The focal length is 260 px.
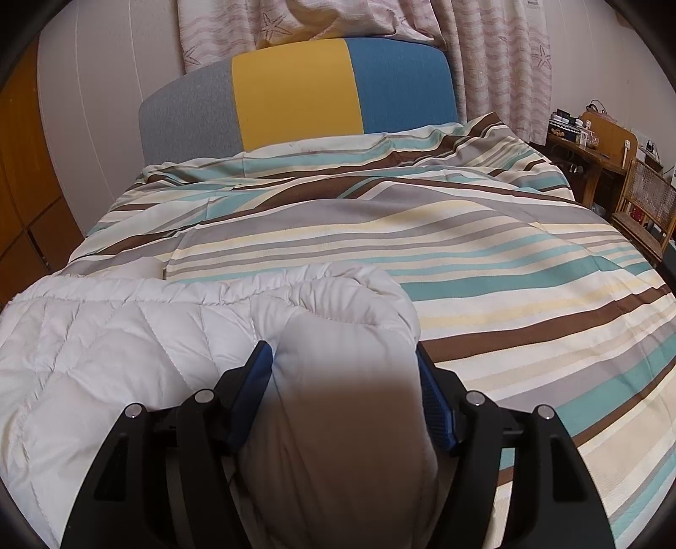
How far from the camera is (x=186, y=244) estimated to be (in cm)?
26.4

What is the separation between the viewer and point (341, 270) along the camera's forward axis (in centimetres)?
15.8

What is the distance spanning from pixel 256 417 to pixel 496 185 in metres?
0.484

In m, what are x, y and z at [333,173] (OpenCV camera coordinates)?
(-0.012, -0.282, 0.640)

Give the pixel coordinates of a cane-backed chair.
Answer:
(646,202)

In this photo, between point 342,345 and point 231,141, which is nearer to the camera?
point 342,345

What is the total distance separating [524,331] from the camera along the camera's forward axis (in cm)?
14.5

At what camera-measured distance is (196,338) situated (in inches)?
5.05

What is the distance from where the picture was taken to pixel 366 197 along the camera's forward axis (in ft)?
0.875

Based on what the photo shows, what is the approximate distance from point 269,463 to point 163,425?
3.9 centimetres

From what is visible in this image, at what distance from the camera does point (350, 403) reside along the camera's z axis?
84mm

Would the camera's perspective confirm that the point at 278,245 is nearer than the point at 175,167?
Yes

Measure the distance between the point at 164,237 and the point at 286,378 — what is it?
1.075 ft

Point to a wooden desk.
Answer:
(592, 148)

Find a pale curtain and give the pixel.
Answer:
(497,55)

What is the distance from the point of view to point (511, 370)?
128 millimetres

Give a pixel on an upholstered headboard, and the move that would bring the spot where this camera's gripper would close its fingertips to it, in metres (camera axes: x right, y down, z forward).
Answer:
(296, 93), offset (-0.127, -0.612, 0.508)

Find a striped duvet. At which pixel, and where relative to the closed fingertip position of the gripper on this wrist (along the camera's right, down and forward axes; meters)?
[465, 261], offset (0.106, -0.054, 0.072)

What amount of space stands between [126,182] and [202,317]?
138.3 centimetres

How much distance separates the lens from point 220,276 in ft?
0.713

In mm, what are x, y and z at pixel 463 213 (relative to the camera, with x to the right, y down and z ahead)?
(116, -64, 217)

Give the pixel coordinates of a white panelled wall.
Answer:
[97,97]

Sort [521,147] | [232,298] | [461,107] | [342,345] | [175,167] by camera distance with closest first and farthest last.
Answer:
[342,345], [232,298], [521,147], [175,167], [461,107]
